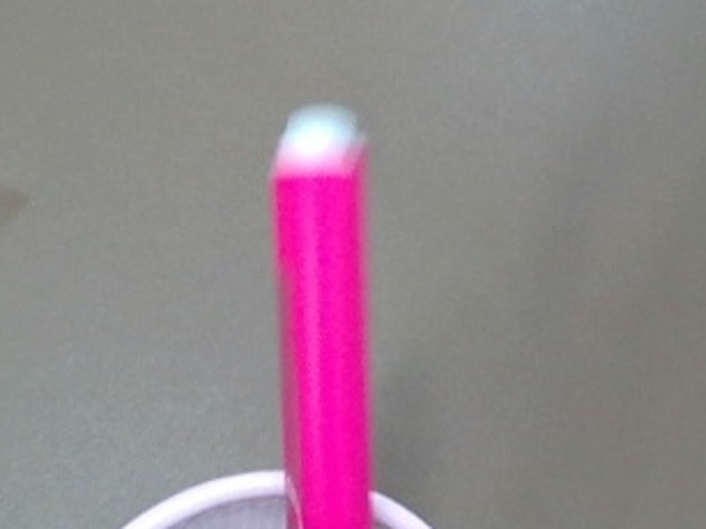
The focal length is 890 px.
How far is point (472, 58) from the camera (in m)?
0.355
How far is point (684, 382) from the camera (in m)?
0.307
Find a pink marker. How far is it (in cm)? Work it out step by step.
Pixel: (332, 509)
Edge pixels: (286, 459), (369, 456)
Apparent span = √((369 - 286)² + (459 - 456)²) = 83 px
Physical span ≈ 1.4 cm
Distance from the camera = focal length · physical span / apparent span = 890 · 1.4 / 83 = 15.0 cm
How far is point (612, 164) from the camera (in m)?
0.344
